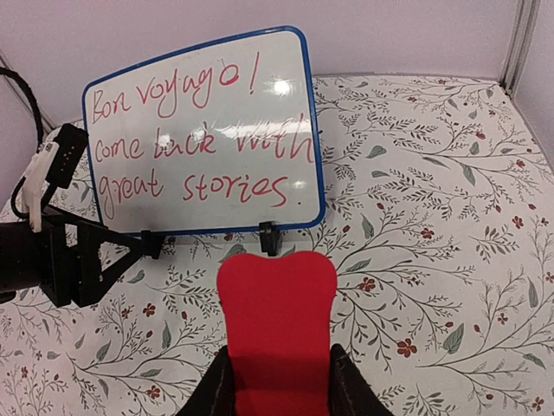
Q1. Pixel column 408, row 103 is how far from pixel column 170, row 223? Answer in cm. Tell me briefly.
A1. The distance of pixel column 170, row 223 from pixel column 408, row 103 is about 39.4 cm.

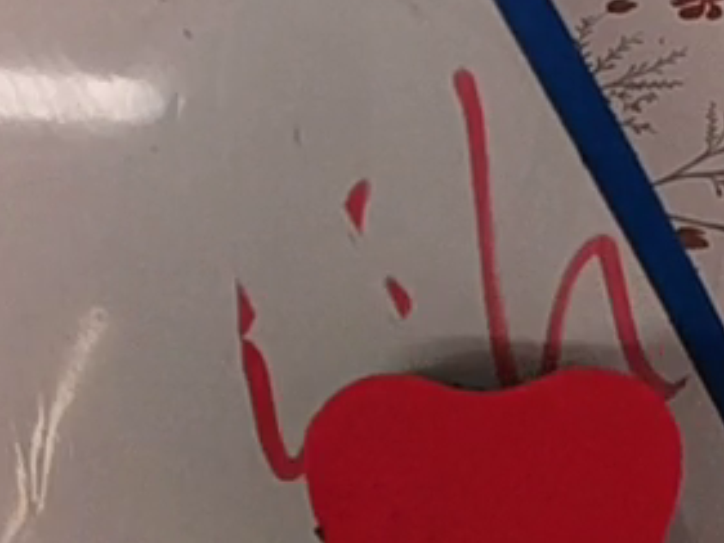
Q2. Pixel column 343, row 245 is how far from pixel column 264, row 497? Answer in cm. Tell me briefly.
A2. The distance of pixel column 264, row 497 from pixel column 343, row 245 is about 3.5 cm.

